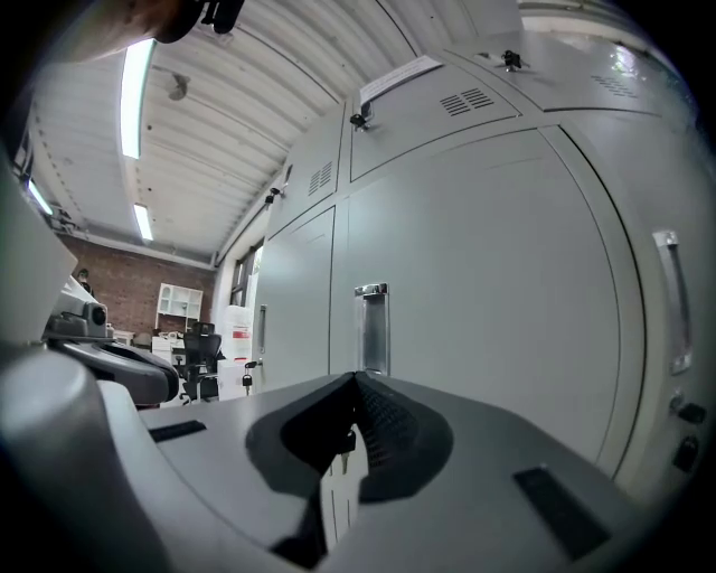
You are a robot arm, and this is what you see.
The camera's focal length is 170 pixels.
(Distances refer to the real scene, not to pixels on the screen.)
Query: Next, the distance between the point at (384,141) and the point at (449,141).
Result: 11.1 cm.
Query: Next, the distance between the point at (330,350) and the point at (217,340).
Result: 254.2 cm.
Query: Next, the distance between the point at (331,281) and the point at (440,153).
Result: 21.1 cm.
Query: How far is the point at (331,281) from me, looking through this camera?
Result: 22.6 cm.
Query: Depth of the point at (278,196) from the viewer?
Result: 43.3 cm.
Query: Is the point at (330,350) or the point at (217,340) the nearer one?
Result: The point at (330,350).
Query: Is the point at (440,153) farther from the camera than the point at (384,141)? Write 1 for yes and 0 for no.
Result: 0
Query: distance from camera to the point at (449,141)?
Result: 14.9 cm.
